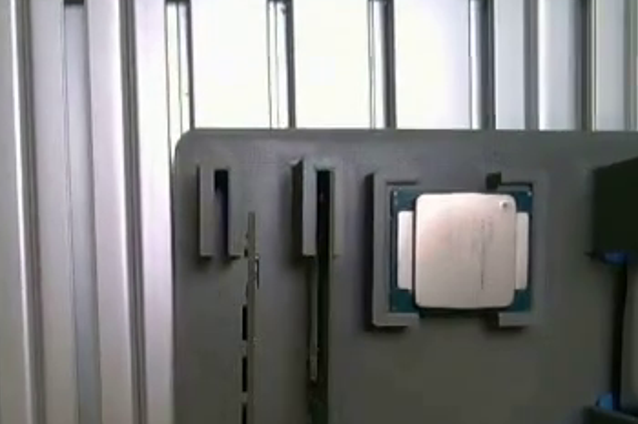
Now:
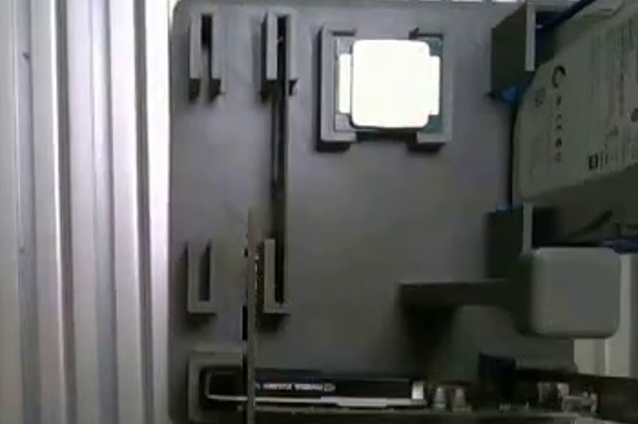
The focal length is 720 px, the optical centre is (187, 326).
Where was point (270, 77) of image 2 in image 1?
[307, 249]
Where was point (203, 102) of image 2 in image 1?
[216, 266]
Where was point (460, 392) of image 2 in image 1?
out of view
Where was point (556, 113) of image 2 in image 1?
out of view
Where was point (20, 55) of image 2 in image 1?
out of view
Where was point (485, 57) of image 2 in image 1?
[586, 207]
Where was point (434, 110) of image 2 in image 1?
[521, 283]
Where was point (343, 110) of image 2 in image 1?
[402, 285]
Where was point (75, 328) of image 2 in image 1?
out of view
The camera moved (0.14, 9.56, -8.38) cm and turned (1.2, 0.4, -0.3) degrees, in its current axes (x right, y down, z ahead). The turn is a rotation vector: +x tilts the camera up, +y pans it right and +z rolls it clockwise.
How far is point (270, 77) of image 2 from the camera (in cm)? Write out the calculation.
Match in image 1: (307, 249)
Lens distortion: small
Corrected for the turn = (307, 249) rotated by (-1.2, -0.4, 0.3) degrees = (302, 265)
Disparity in y = 265 - 77 = 188 px
Pixels from centre = 265 - 326 = -61 px
Depth = (focal length * move down - pixels from centre * move ahead) / disparity = (720 * 9.56 - (-61) * (-8.38)) / 188 = (6883.2 - 511.18) / 188 = 6372.02 / 188 = 33.9 cm
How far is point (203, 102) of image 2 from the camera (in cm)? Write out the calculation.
Match in image 1: (216, 266)
Lens distortion: small
Corrected for the turn = (216, 266) rotated by (-1.2, -0.4, 0.3) degrees = (211, 281)
Disparity in y = 281 - 102 = 179 px
Pixels from centre = 281 - 326 = -45 px
Depth = (focal length * move down - pixels from centre * move ahead) / disparity = (720 * 9.56 - (-45) * (-8.38)) / 179 = (6883.2 - 377.1) / 179 = 6506.1 / 179 = 36.3 cm
